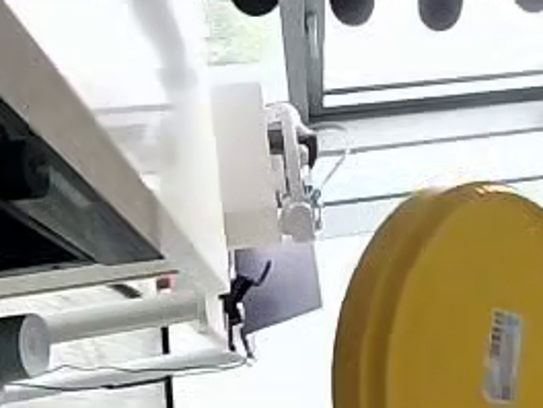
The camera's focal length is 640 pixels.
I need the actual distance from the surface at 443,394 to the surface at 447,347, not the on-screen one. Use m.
0.022

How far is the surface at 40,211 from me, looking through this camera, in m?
0.631

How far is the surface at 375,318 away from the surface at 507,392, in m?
0.100

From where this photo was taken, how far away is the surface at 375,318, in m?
0.274

